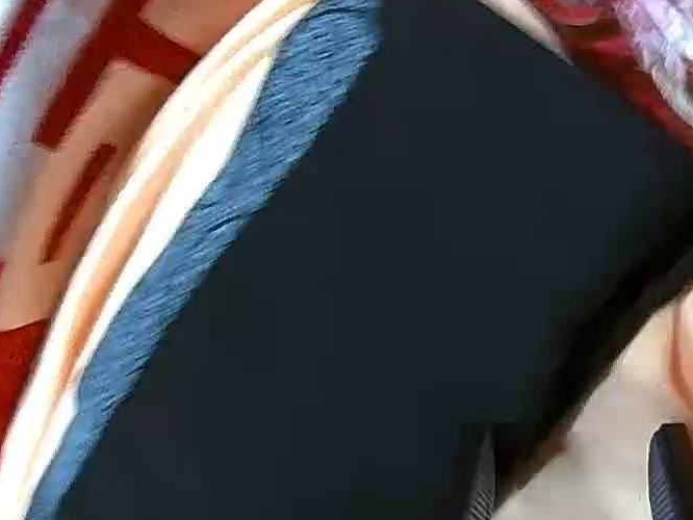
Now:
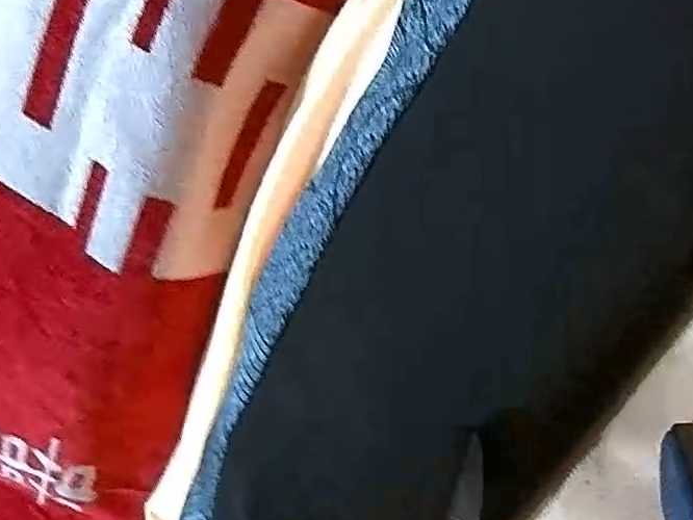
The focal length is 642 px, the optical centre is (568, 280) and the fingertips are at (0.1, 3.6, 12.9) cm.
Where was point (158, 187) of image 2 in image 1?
out of view
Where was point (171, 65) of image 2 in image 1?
[12, 125]
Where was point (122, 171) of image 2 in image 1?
out of view
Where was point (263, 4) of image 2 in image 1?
[108, 70]
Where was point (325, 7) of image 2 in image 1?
[169, 77]
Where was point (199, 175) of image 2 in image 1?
[28, 231]
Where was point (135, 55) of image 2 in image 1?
out of view
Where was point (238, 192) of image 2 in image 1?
[65, 248]
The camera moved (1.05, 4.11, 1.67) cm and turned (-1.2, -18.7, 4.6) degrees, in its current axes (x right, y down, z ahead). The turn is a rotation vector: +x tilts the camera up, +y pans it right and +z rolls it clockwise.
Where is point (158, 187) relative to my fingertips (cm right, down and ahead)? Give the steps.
Same point in image 1: out of view, so can't triangulate
Depth by eye: about 26.3 cm
Right of the camera: about -19.9 cm
Down from the camera: about -4.5 cm
From the fingertips = (right, down, depth) - fingertips = (-19.9, -4.5, 26.3) - (0.1, 3.6, 12.9) = (-20.0, -8.1, 13.4) cm
Between the fingers? no
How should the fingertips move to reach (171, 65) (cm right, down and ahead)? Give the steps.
Same point in image 1: (12, 125)
Lens distortion: too large to triangulate
Depth by eye: about 23.1 cm
Right of the camera: about -17.5 cm
Down from the camera: about -9.5 cm
From the fingertips = (right, down, depth) - fingertips = (-17.5, -9.5, 23.1) - (0.1, 3.6, 12.9) = (-17.6, -13.1, 10.2) cm
Between the fingers? no
